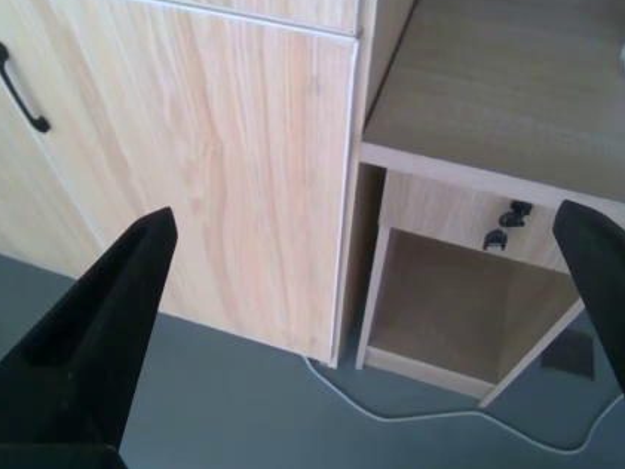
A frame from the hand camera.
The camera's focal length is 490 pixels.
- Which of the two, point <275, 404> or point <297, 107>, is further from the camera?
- Point <275, 404> is the farther one.
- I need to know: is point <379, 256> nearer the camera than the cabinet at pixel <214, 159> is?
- no
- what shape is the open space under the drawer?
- it's a rectangular, box-like opening.
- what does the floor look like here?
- it's a plain, dark grey-blue floor.
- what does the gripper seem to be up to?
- maybe opening or closing a drawer
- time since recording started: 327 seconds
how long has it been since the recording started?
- it's been 327 seconds since the recording started.
